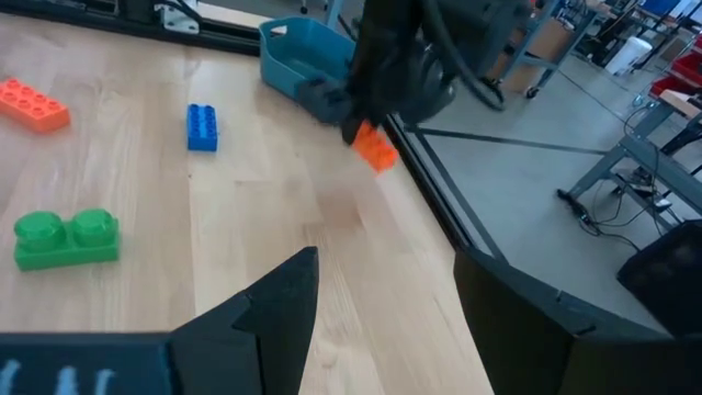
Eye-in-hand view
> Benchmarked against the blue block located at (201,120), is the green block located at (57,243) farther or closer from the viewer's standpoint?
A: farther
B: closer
B
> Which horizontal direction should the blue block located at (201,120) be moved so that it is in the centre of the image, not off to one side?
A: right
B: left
A
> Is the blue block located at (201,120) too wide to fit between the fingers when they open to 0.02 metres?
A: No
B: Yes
B
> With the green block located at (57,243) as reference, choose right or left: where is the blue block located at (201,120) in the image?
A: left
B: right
B
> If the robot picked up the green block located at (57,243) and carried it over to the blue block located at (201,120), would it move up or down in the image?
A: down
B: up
B
